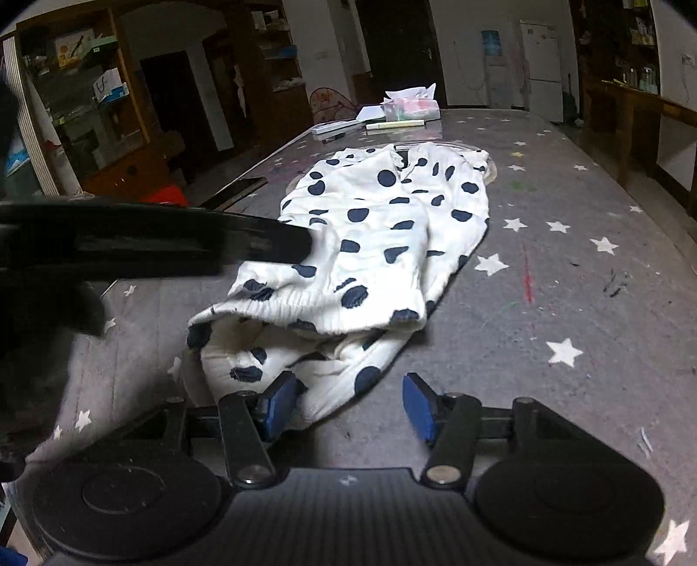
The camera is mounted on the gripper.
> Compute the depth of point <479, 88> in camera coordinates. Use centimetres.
359.5 cm
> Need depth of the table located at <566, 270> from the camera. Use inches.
8.4 in
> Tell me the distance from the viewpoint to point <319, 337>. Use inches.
7.6 in
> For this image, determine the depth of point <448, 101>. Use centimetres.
389.0 cm
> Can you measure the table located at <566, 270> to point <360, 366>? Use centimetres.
18.1 cm
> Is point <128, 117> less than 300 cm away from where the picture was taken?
yes
